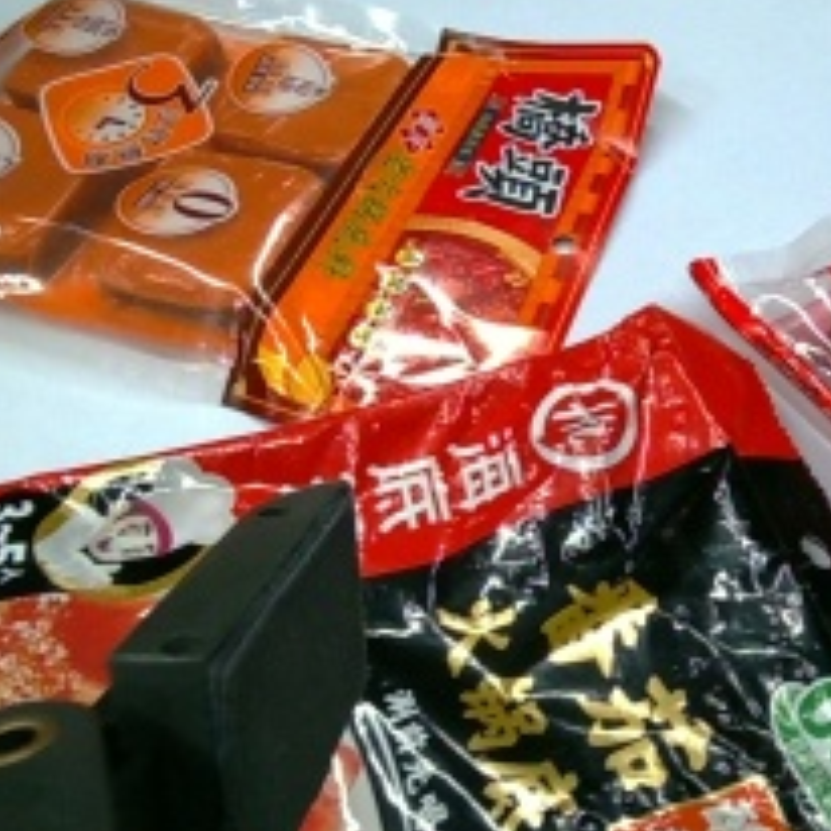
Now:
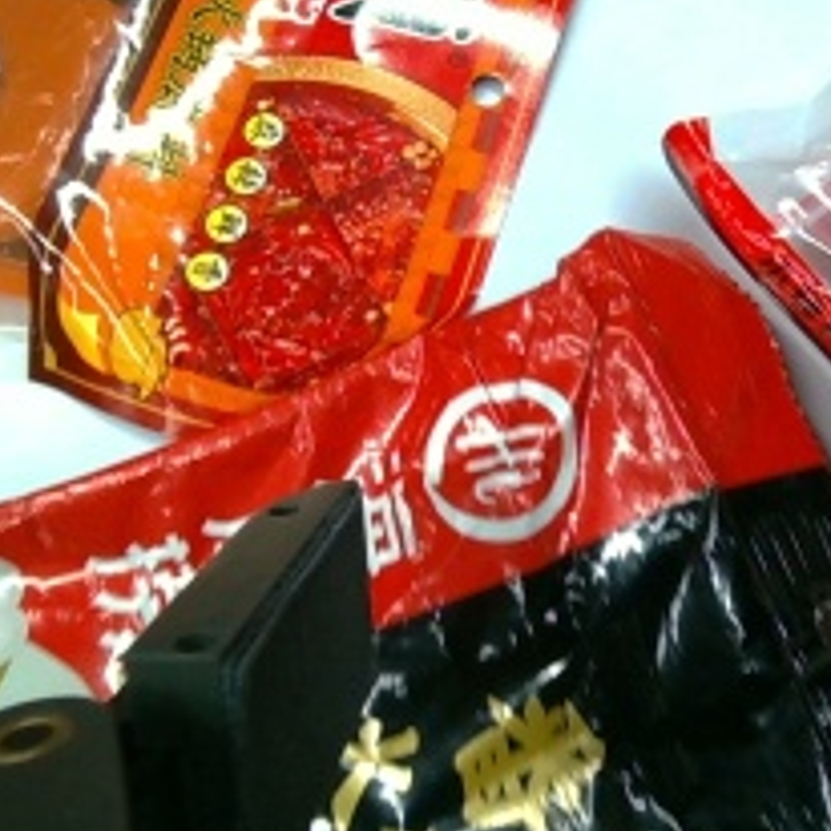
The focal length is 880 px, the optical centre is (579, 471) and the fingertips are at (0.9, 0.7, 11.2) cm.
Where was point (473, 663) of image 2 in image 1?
[559, 558]
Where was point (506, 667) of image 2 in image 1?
[583, 561]
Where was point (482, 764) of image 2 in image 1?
[563, 625]
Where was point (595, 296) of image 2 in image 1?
[647, 335]
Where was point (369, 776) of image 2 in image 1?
[476, 640]
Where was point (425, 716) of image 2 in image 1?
[521, 597]
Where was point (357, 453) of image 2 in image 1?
[481, 426]
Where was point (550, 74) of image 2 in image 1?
[607, 238]
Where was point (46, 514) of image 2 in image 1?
[259, 450]
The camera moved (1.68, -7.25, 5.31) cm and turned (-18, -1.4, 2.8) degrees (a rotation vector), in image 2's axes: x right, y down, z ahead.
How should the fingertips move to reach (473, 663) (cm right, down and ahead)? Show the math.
In image 1: (559, 558)
Lens distortion: small
Without the rotation = (559, 558) rotated by (18, 1.4, -2.8) degrees = (578, 279)
Parallax in y = 279 - 663 = -384 px
Pixels from centre = 279 - 471 = -192 px
Depth = (focal length * move down - pixels from centre * move ahead) / parallax = (880 * (-7.25) - (-192) * 5.31) / (-384) = (-6380 - (-1019.52)) / (-384) = -5360.48 / (-384) = 14.0 cm
Right of the camera = (x - centre x) * depth / focal length = (473 - 579) * 14.0 / 880 = -1.7 cm
Down from the camera = (y - centre y) * depth / focal length = (663 - 471) * 14.0 / 880 = 3.1 cm
From the fingertips = (right, down, depth) - fingertips = (-1.7, 3.1, 14.0) - (0.9, 0.7, 11.2) = (-2.6, 2.4, 2.8) cm
If I closed now, would that point be between the fingertips? no
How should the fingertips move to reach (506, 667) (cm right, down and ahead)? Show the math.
In image 1: (583, 561)
Lens distortion: small
Without the rotation = (583, 561) rotated by (18, 1.4, -2.8) degrees = (603, 281)
Parallax in y = 281 - 667 = -386 px
Pixels from centre = 281 - 471 = -190 px
Depth = (focal length * move down - pixels from centre * move ahead) / parallax = (880 * (-7.25) - (-190) * 5.31) / (-386) = (-6380 - (-1008.9)) / (-386) = -5371.1 / (-386) = 13.9 cm
Right of the camera = (x - centre x) * depth / focal length = (506 - 579) * 13.9 / 880 = -1.2 cm
Down from the camera = (y - centre y) * depth / focal length = (667 - 471) * 13.9 / 880 = 3.1 cm
From the fingertips = (right, down, depth) - fingertips = (-1.2, 3.1, 13.9) - (0.9, 0.7, 11.2) = (-2.1, 2.4, 2.7) cm
If I closed now, would that point be between the fingertips? no
